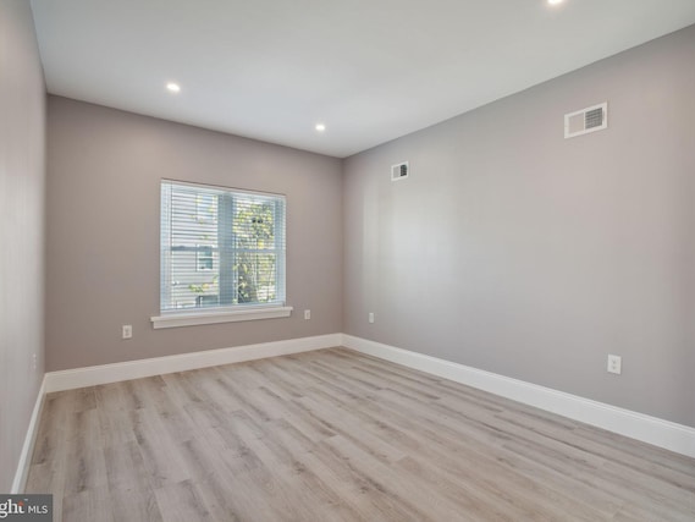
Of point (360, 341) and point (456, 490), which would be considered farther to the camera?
point (360, 341)

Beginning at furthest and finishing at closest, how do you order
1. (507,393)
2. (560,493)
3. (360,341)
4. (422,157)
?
1. (360,341)
2. (422,157)
3. (507,393)
4. (560,493)

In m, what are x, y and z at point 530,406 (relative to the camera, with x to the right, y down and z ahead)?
(1.51, 1.20, 2.98)

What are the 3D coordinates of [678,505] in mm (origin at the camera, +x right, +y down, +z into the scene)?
(1621, 1194, 1743)

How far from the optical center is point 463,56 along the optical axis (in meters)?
2.63

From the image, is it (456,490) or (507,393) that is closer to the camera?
(456,490)

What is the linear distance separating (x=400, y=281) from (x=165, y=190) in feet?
9.10

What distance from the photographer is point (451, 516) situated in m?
1.69

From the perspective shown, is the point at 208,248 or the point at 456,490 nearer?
the point at 456,490

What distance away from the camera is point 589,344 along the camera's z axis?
2.67m

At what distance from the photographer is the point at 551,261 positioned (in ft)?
9.54

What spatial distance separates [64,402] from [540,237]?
4173mm

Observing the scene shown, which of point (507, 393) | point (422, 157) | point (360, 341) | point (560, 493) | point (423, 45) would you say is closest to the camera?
point (560, 493)

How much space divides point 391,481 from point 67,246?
3428 millimetres

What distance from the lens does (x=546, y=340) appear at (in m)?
2.93

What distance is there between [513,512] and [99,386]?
358cm

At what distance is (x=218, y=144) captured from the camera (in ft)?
14.0

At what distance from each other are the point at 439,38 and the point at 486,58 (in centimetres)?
45

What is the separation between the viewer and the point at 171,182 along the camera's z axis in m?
3.99

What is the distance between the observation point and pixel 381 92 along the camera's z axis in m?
3.23

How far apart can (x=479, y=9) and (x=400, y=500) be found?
2.73 metres

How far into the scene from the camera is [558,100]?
286 cm

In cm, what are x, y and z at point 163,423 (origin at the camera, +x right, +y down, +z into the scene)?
(-134, 118, 272)
